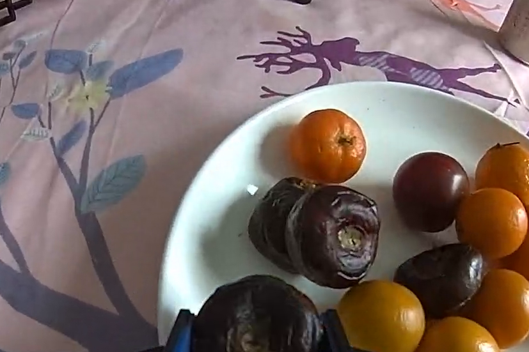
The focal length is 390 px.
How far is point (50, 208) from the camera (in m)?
0.199
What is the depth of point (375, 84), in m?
0.216
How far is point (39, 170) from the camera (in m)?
0.213
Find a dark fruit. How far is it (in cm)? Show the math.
Pixel: (257, 331)
Edge pixels: (192, 343), (319, 343)
Span in pixels = 319 - 192 = 127 px
Actual span: about 3.7 cm
Depth = focal length * actual span / span in pixels = 390 * 3.7 / 127 = 11.4 cm
